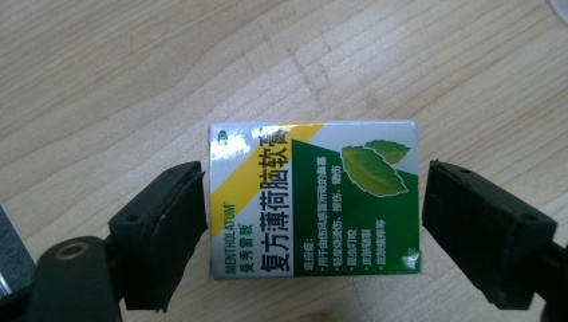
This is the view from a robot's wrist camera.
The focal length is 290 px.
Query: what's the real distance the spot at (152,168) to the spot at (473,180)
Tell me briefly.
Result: 0.119 m or so.
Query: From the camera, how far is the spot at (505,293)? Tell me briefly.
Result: The camera is 0.067 m from the spot at (505,293).
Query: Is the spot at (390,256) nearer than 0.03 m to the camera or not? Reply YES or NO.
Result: NO.
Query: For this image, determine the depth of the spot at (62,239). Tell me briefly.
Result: Depth: 0.124 m.
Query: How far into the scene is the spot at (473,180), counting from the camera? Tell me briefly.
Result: The camera is 0.079 m from the spot at (473,180).
